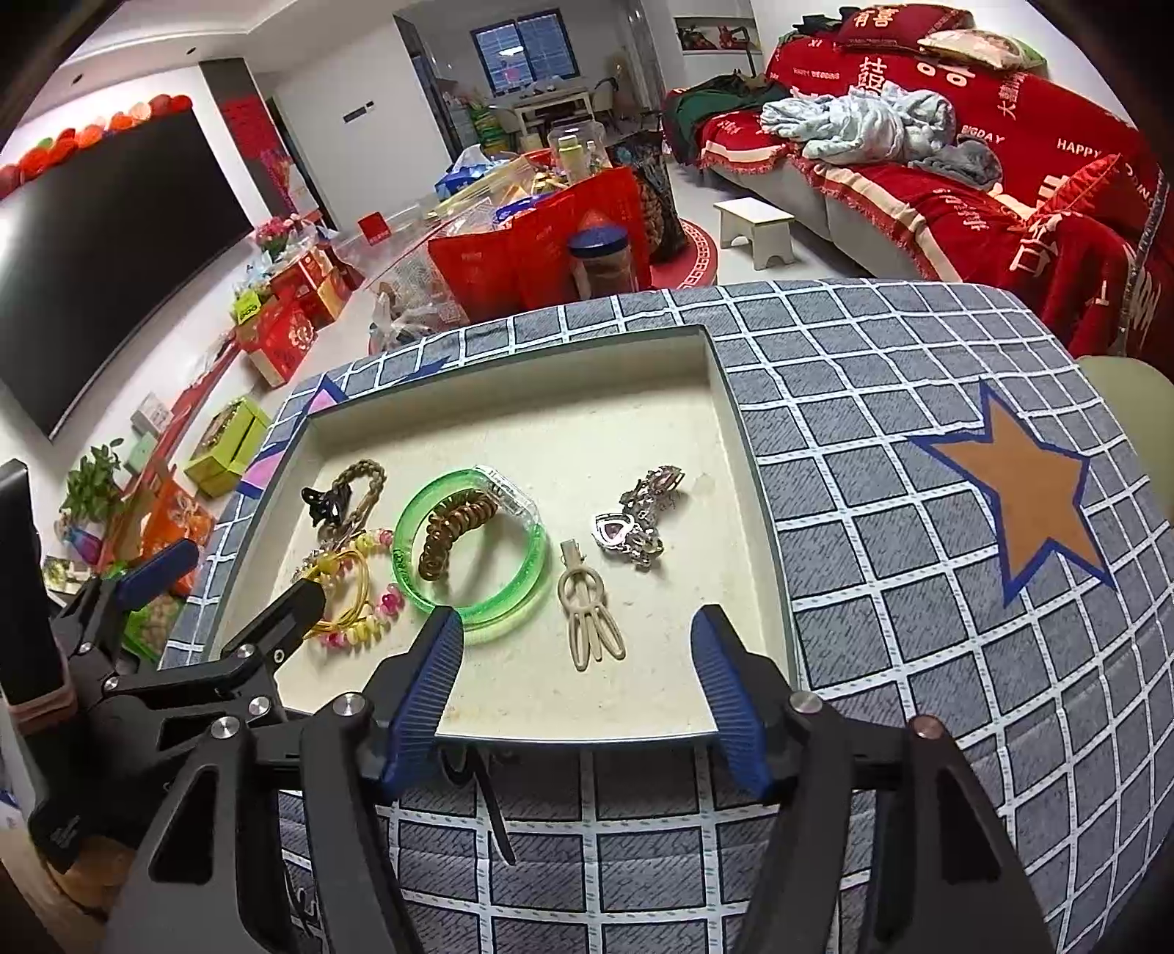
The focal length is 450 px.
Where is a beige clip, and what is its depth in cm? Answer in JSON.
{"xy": [591, 613], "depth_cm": 18.3}
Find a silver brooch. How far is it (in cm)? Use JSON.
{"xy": [639, 518], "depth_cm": 20.0}
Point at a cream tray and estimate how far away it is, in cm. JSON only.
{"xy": [558, 382], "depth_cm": 26.8}
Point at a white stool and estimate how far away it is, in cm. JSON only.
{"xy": [756, 224], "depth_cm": 121.5}
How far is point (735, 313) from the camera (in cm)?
29.6
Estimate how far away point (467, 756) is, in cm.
16.3
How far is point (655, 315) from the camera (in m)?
0.313
